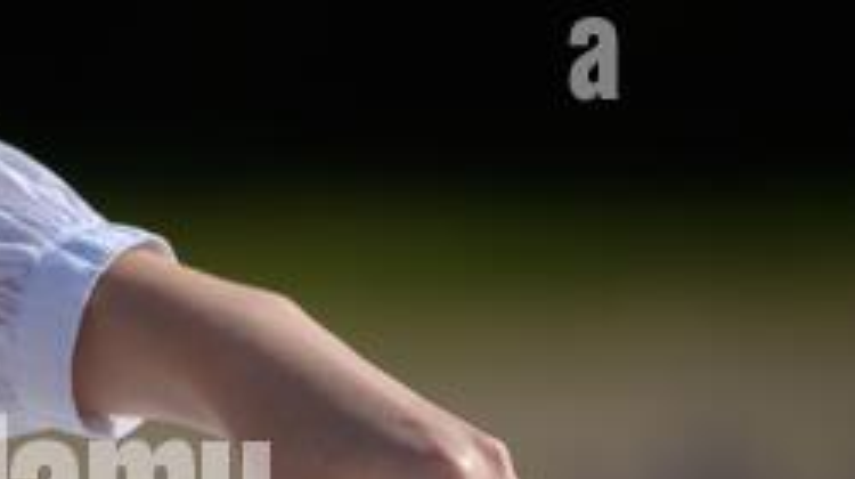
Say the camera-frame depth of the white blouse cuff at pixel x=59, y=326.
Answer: Its depth is about 1.45 m.
